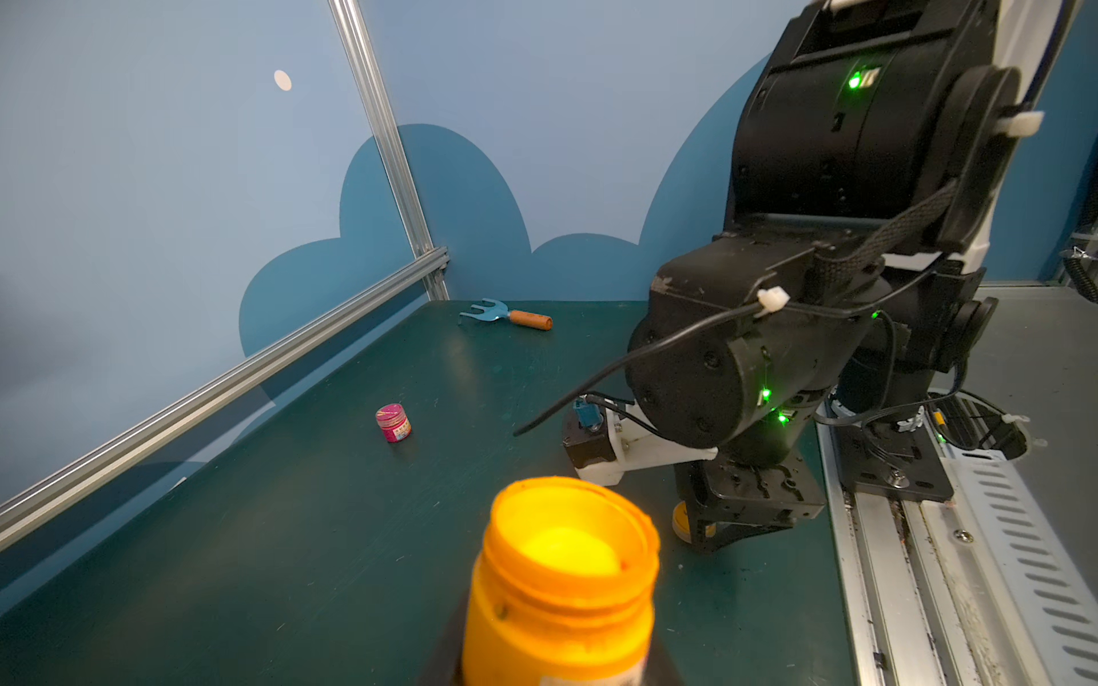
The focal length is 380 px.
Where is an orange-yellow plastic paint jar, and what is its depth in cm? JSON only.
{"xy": [528, 589], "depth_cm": 5.7}
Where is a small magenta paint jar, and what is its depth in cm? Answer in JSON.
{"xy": [394, 425], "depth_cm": 45.9}
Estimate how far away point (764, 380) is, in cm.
14.1
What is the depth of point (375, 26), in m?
0.632
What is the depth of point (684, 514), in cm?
31.0
